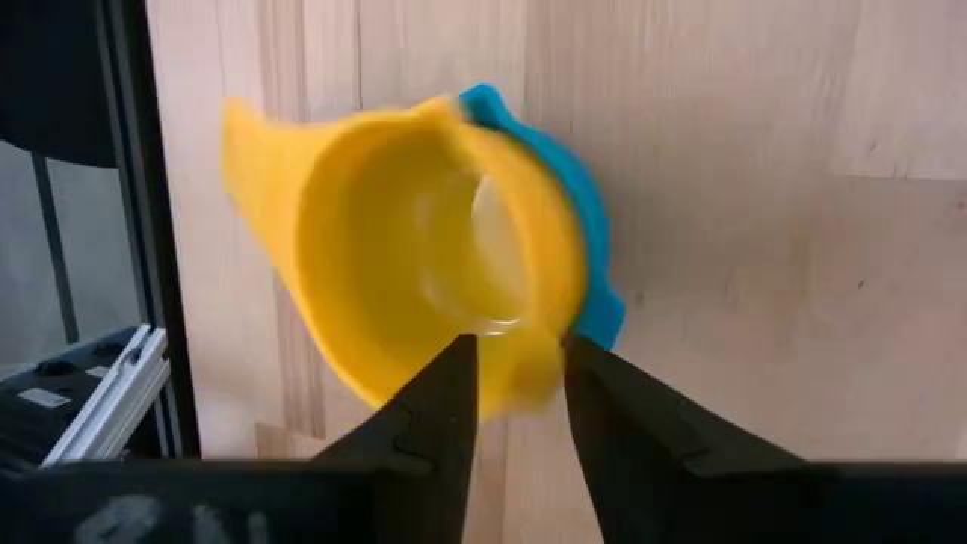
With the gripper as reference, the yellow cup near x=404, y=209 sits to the left.
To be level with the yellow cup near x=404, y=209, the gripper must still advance 0.064 m.
